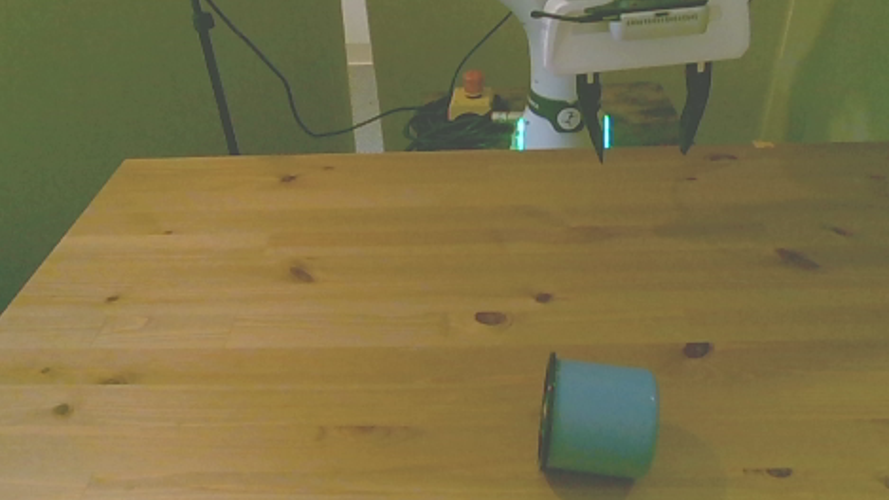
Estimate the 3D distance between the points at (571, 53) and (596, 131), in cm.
8.8
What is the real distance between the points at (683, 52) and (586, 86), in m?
0.096
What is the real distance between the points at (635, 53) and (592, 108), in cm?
6.8
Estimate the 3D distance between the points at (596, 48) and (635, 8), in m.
0.052
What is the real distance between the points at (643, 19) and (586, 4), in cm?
6.0
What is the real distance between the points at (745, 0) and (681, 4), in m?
0.059
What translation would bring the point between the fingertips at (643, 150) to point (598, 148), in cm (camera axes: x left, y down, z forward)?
5.0, -0.1, -1.2
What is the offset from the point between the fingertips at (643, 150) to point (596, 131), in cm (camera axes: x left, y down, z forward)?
5.3, -1.8, -2.1
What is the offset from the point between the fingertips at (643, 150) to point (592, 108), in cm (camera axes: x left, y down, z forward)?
5.9, -3.9, -3.1
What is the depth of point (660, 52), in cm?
70.9
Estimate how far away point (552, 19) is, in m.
0.691
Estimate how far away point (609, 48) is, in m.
0.709
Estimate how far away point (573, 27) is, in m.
0.703
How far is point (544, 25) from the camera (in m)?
0.701
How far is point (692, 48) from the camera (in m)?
0.707
